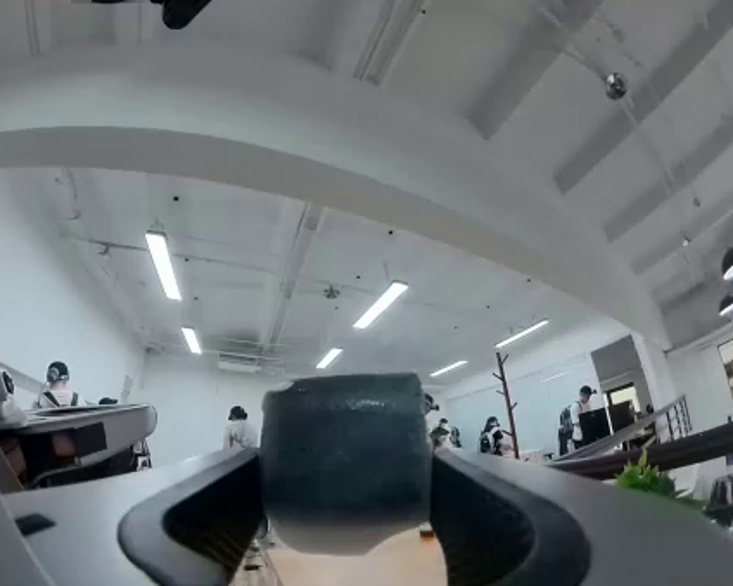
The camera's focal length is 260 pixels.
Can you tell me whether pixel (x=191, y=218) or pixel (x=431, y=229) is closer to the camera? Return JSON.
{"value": "pixel (x=431, y=229)"}
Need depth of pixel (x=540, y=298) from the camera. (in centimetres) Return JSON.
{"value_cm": 504}
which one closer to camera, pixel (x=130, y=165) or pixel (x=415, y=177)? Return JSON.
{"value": "pixel (x=130, y=165)"}
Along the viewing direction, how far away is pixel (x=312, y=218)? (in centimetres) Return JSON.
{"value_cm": 297}
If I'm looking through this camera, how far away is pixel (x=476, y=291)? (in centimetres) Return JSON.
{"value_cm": 470}
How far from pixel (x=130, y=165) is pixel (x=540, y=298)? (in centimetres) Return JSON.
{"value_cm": 631}
